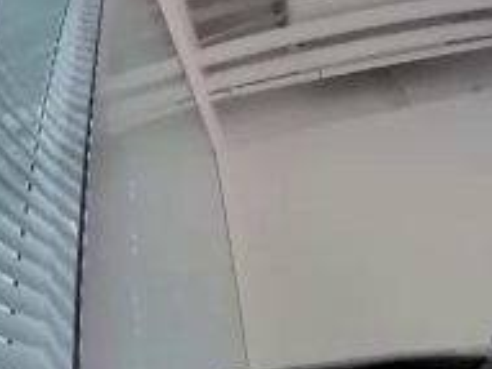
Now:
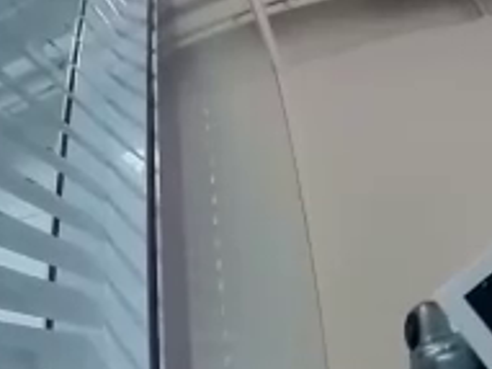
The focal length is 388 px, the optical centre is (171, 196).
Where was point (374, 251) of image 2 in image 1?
[303, 328]
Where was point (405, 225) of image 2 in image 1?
[332, 303]
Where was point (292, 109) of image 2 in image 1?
[230, 191]
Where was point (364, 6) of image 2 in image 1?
[301, 94]
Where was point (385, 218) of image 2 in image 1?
[313, 296]
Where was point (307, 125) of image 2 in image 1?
[244, 206]
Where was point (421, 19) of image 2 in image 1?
[352, 107]
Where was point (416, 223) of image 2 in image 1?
[342, 300]
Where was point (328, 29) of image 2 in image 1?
[267, 115]
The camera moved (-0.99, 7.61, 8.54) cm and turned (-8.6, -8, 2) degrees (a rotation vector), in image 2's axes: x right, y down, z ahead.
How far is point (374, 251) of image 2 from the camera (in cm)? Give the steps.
Same point in image 1: (303, 328)
Lens distortion: too large to triangulate
Estimated depth ≈ 129.1 cm
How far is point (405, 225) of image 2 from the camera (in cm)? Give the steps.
Same point in image 1: (332, 303)
Lens distortion: too large to triangulate
Estimated depth ≈ 129.0 cm
